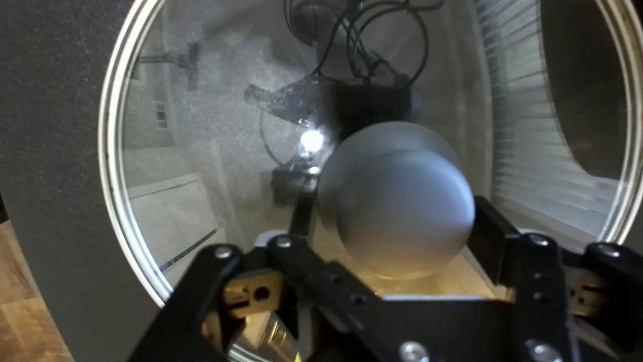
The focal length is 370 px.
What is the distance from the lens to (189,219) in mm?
203

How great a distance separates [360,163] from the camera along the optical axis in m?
0.156

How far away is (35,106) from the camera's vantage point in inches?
7.11

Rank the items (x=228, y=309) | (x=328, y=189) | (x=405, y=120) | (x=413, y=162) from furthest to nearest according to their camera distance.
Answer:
(x=405, y=120), (x=328, y=189), (x=413, y=162), (x=228, y=309)

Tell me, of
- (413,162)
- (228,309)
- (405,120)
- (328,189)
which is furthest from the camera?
(405,120)

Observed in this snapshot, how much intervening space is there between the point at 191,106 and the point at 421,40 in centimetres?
12.3

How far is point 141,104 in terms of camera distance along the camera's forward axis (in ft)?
0.612

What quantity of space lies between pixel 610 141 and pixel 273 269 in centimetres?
19.0

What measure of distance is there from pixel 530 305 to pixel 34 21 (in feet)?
0.737

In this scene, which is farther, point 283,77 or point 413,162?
point 283,77

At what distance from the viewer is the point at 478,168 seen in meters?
0.210

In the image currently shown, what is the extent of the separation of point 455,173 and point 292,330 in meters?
0.087

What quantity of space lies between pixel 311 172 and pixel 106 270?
0.127 m

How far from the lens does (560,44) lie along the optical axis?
18.6 centimetres

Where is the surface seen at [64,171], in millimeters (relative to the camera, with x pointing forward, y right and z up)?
(190, -133, 5)

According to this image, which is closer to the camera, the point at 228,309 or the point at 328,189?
the point at 228,309

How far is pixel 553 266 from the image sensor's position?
10.1cm

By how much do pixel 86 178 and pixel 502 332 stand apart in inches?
7.84

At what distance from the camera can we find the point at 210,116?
192mm

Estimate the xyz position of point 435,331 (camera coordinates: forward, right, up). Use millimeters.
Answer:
(84, 26, -34)

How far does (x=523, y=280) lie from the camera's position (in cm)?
9.4

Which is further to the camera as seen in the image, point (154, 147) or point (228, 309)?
point (154, 147)

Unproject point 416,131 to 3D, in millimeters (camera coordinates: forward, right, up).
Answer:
(170, 43, 23)
